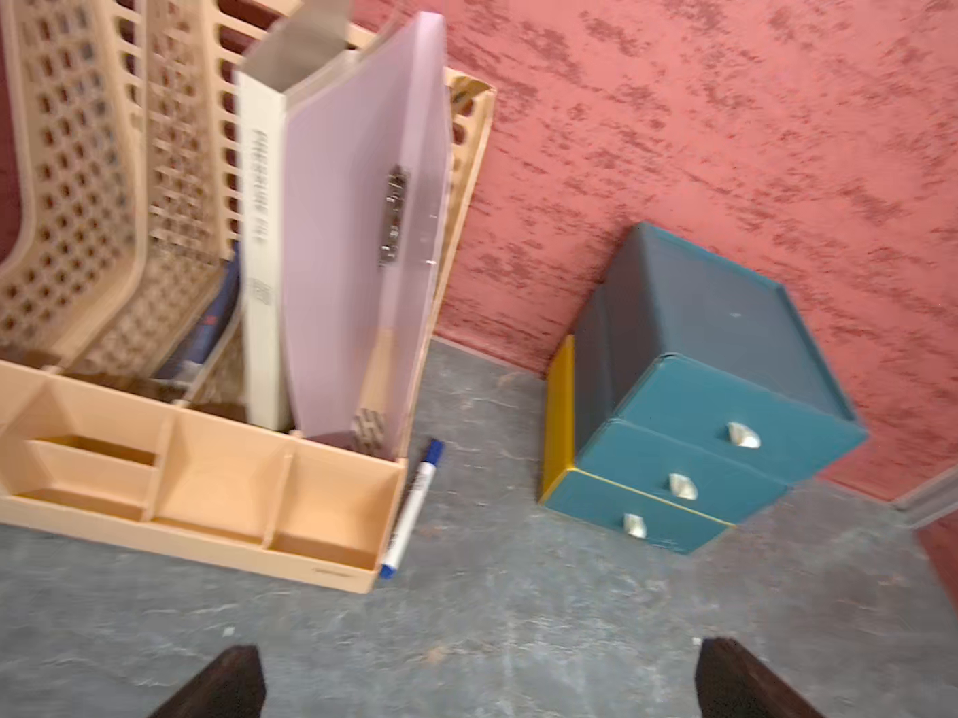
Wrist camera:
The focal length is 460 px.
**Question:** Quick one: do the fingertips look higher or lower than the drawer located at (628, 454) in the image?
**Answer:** lower

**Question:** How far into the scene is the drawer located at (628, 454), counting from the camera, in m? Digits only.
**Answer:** 0.410

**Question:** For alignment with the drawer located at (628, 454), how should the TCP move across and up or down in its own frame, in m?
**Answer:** 0.132 right / 0.134 down

